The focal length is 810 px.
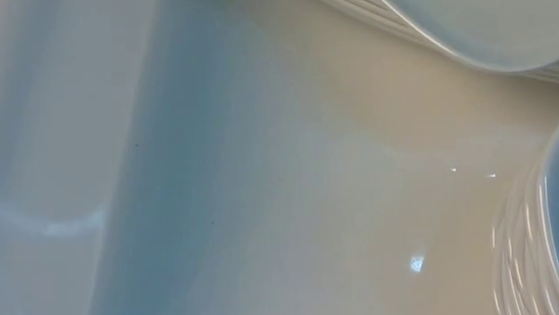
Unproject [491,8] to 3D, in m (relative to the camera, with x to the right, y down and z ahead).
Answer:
(0.096, -0.067, 0.362)

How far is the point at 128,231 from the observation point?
37.3cm

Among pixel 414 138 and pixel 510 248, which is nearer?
pixel 510 248

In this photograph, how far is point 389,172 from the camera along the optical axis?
380mm

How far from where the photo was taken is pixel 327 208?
1.230 ft

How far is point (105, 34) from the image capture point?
372 mm

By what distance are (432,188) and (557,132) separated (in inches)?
3.83

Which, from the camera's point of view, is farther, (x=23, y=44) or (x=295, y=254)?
(x=295, y=254)

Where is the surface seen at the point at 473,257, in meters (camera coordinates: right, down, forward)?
(0.089, 0.046, 0.365)

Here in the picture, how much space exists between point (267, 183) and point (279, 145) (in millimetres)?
20

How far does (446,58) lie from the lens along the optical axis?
0.398 m

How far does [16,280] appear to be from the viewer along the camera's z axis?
302mm

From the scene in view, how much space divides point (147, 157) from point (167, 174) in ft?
0.041

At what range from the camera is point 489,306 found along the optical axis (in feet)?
1.172

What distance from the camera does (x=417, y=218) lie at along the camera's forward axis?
372 mm

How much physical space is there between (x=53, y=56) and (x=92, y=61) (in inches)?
1.99

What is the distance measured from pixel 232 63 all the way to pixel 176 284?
0.366 ft

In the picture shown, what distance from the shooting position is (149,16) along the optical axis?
0.408m

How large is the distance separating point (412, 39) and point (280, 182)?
92 mm

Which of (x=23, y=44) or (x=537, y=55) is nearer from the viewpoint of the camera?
(x=23, y=44)

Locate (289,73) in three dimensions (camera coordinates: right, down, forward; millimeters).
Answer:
(5, -41, 399)
